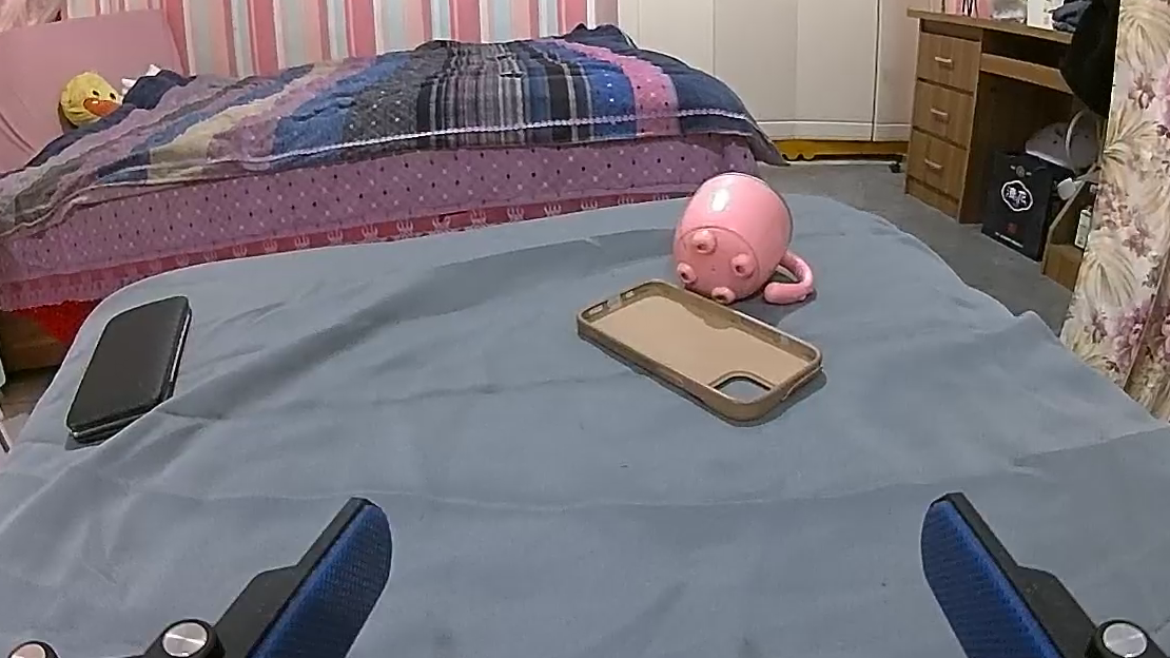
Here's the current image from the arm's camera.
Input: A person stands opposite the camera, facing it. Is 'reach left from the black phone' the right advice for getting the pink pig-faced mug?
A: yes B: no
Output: A: yes
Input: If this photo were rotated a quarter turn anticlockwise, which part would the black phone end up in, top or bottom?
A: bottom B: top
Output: A: bottom
